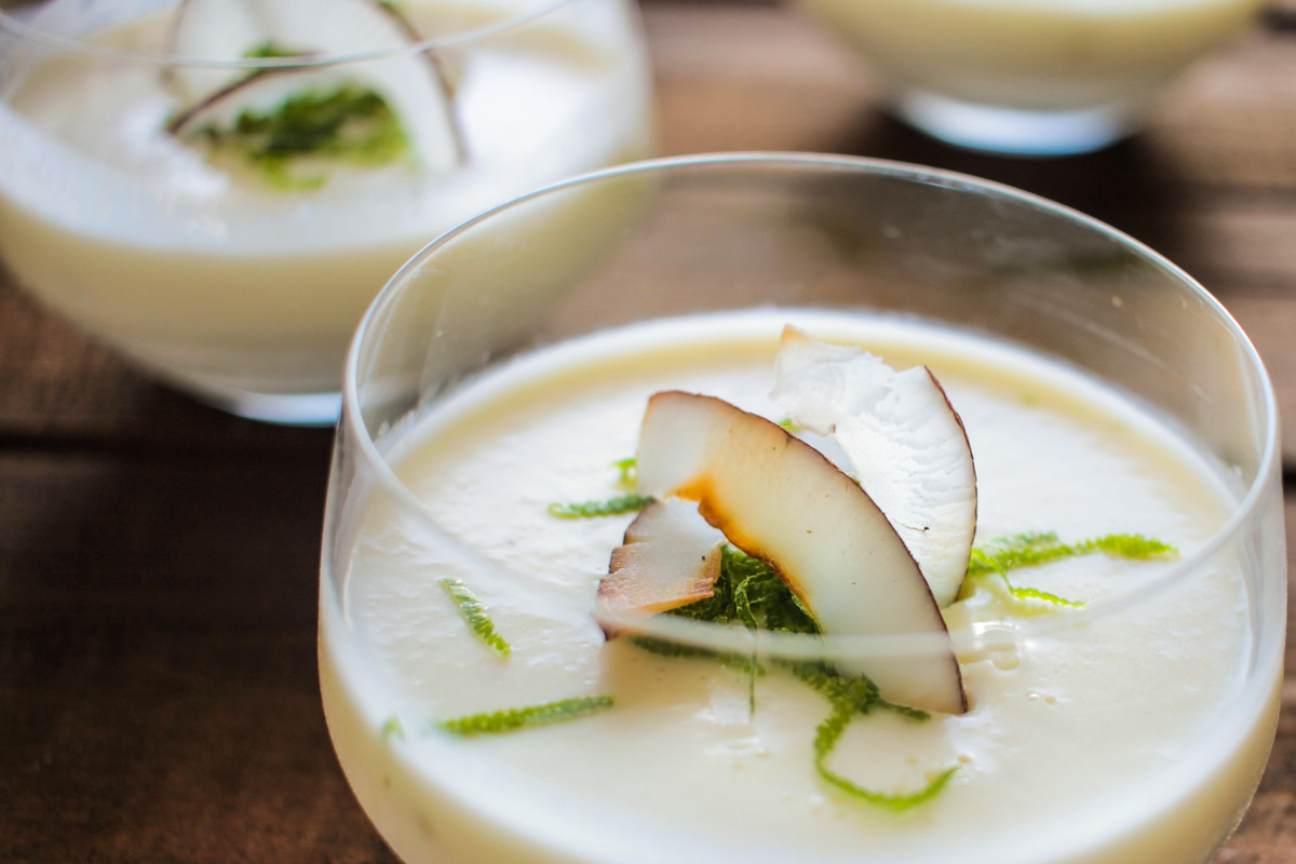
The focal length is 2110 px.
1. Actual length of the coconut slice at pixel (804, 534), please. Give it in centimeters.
3.7 cm.
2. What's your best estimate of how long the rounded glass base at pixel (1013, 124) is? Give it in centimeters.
3.9 cm.
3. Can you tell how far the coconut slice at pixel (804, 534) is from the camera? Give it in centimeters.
17.9 cm.
